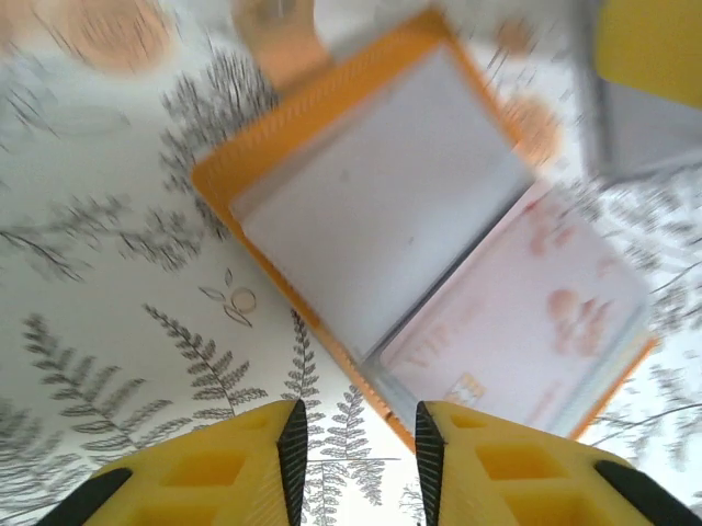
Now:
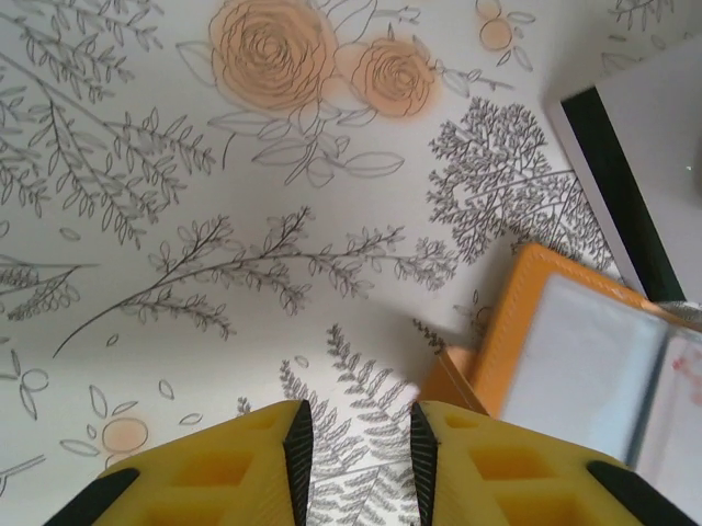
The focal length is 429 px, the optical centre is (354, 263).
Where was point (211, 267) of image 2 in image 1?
out of view
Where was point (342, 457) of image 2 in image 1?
[50, 482]
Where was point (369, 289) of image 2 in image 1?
[84, 271]
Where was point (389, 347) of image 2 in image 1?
[114, 340]
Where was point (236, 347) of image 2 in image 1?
out of view
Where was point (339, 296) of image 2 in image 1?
[41, 279]
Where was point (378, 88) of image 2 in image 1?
[91, 35]
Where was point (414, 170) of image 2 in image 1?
[141, 130]
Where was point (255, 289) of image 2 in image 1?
out of view
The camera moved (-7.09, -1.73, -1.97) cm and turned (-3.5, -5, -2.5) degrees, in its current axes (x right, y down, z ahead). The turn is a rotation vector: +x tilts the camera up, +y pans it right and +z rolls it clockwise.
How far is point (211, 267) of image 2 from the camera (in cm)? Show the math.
In image 1: out of view, so can't triangulate
Depth ≈ 13.5 cm
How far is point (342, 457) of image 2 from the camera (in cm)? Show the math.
In image 1: (50, 482)
Lens distortion: small
With the camera's turn undone = (50, 482) rotated by (3.5, 5, 2.5) degrees = (102, 428)
Parallax in x = 102 - 342 = -240 px
Pixels from centre = 102 - 354 = -252 px
Depth = (focal length × move right - pixels from centre × move ahead) / parallax = (429 × (-7.09) - (-252) × (-1.97)) / (-240) = (-3041.61 - 496.44) / (-240) = -3538.05 / (-240) = 14.7 cm
